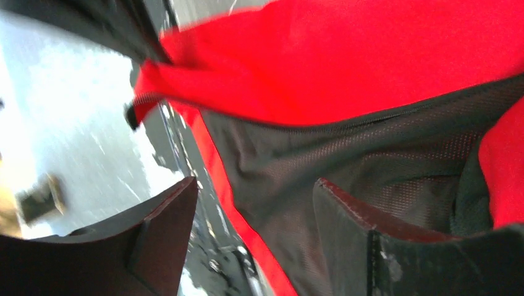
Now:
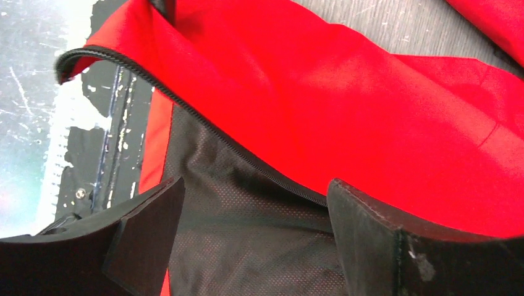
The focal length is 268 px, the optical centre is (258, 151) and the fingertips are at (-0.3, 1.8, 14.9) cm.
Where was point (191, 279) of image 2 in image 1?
[295, 256]
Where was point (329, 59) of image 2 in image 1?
[279, 32]
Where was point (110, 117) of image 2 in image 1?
[180, 169]
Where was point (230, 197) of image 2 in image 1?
[278, 170]
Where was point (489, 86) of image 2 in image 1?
out of view
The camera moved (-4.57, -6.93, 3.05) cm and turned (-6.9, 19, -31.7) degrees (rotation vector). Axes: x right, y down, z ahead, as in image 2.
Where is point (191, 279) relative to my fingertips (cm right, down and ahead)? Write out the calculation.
In image 1: (295, 256)
Lens distortion: small
With the camera's turn undone = (295, 256) rotated by (6.9, -19, 31.7) degrees = (157, 205)
Disparity in y = 205 - 279 = -74 px
Pixels from centre = 205 - 151 = 54 px
Depth = (focal length · move down - pixels from centre · move ahead) / disparity = (268 · (-6.93) - 54 · 3.05) / (-74) = (-1857.24 - 164.7) / (-74) = -2021.94 / (-74) = 27.3 cm
Right of the camera ≈ -6.9 cm
Down from the camera ≈ 13.2 cm
From the fingertips = (right, down, depth) - fingertips = (-6.9, 13.2, 27.3) - (-0.3, 1.8, 14.9) = (-6.6, 11.4, 12.4) cm
Would closing now pinch that exact spot? no
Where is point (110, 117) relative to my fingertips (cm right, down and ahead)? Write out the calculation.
In image 1: (180, 169)
Lens distortion: small
With the camera's turn undone = (180, 169) rotated by (6.9, -19, 31.7) degrees = (85, 59)
Disparity in y = 59 - 117 = -58 px
Pixels from centre = 59 - 151 = -92 px
Depth = (focal length · move down - pixels from centre · move ahead) / disparity = (268 · (-6.93) - (-92) · 3.05) / (-58) = (-1857.24 - (-280.6)) / (-58) = -1576.64 / (-58) = 27.2 cm
Right of the camera = (x - centre x) · depth / focal length = (110 - 258) · 27.2 / 268 = -15.0 cm
Down from the camera = (y - centre y) · depth / focal length = (117 - 151) · 27.2 / 268 = -3.5 cm
From the fingertips = (right, down, depth) - fingertips = (-15.0, -3.5, 27.2) - (-0.3, 1.8, 14.9) = (-14.7, -5.3, 12.3) cm
Would closing now pinch that exact spot? no
